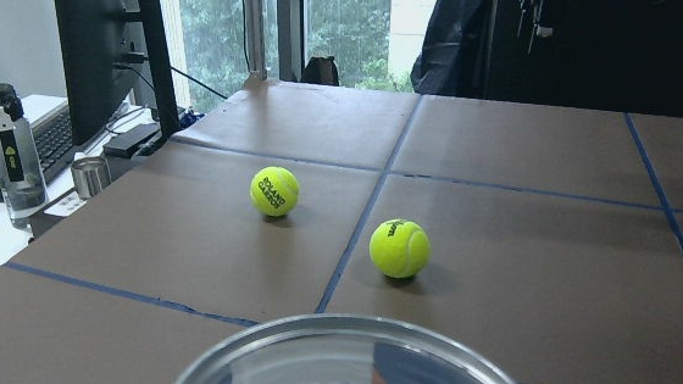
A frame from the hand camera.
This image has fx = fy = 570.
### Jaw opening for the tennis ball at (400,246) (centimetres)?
Around 7 cm

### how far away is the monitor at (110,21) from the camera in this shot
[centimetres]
Around 107 cm

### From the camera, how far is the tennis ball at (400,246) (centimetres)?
Around 68 cm

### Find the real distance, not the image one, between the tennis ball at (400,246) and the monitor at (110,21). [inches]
Around 29 in

